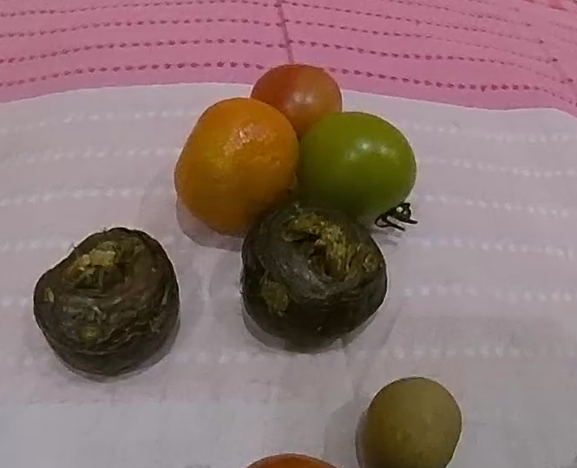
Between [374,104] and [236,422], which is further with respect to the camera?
[374,104]

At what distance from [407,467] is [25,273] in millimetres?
122

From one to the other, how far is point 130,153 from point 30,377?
87mm

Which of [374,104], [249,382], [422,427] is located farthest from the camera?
[374,104]

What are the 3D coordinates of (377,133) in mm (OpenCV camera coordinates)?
(25, -30, 153)

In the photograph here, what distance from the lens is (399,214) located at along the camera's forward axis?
6.44 inches

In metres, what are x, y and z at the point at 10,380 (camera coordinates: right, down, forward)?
(-0.076, 0.037, 0.128)

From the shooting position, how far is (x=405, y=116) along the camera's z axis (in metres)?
0.211

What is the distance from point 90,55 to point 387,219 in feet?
0.490

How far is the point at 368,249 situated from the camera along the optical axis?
5.56 inches

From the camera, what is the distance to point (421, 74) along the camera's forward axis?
0.232m

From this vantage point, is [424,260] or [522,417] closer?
[522,417]

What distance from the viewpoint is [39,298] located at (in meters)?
0.125

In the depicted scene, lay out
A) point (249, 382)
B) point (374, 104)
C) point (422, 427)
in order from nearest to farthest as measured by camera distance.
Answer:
1. point (422, 427)
2. point (249, 382)
3. point (374, 104)

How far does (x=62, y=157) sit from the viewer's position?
0.595 feet

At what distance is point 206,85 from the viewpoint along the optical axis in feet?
0.688

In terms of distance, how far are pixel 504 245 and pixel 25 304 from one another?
0.156 metres

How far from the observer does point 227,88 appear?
20.9 cm

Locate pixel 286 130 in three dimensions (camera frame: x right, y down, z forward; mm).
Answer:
(0, -30, 150)

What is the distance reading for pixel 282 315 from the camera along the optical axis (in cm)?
13.4

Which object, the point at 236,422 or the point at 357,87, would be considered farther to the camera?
the point at 357,87

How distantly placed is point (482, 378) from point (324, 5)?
201 mm
